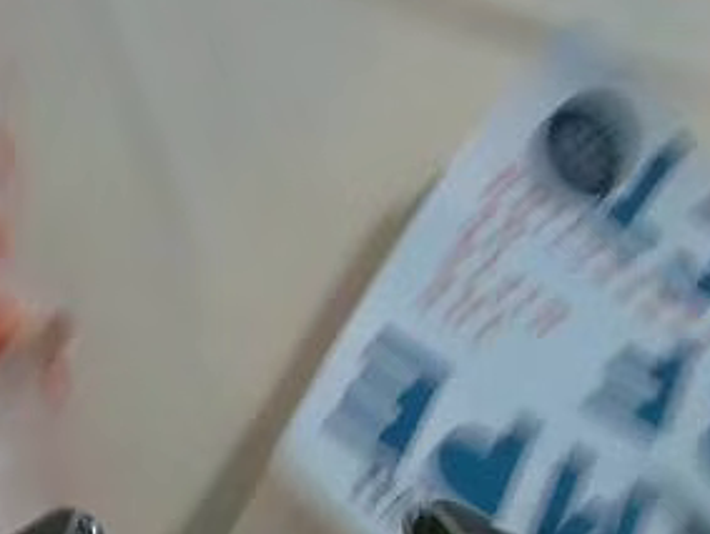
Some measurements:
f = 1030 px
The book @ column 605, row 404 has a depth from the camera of 0.326 m.
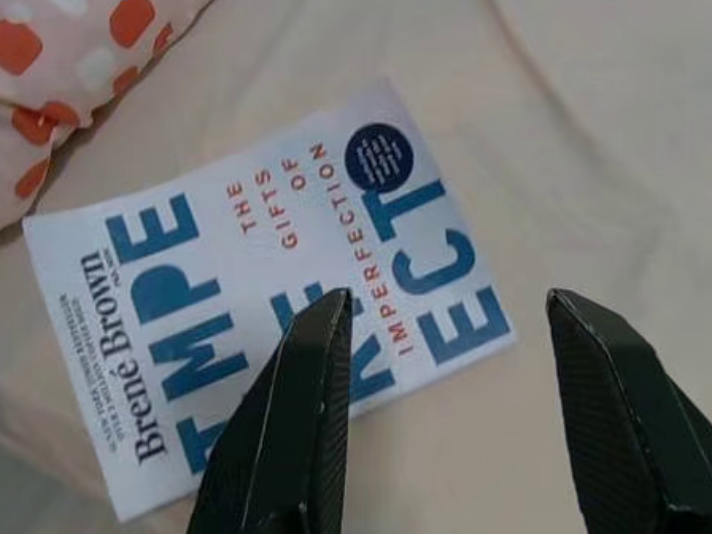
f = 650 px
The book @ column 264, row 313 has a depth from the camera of 0.315 m.
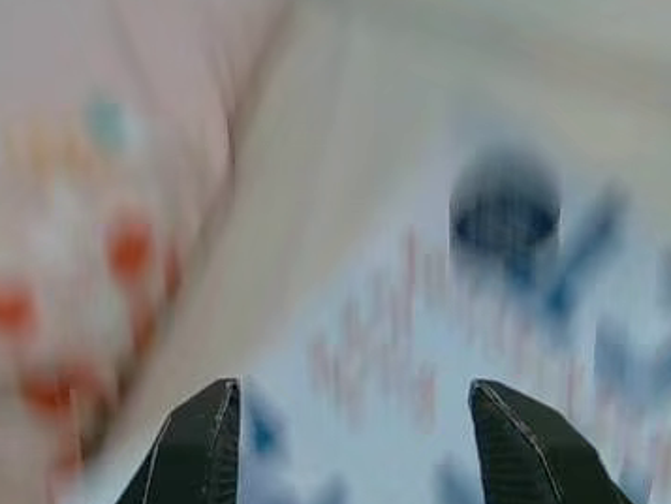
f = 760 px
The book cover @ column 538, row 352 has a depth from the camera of 0.234 m.
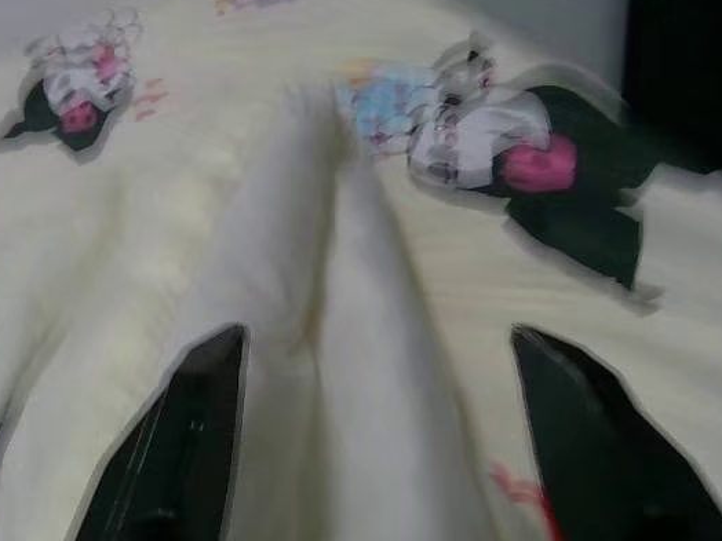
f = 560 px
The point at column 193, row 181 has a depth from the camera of 0.198 m.
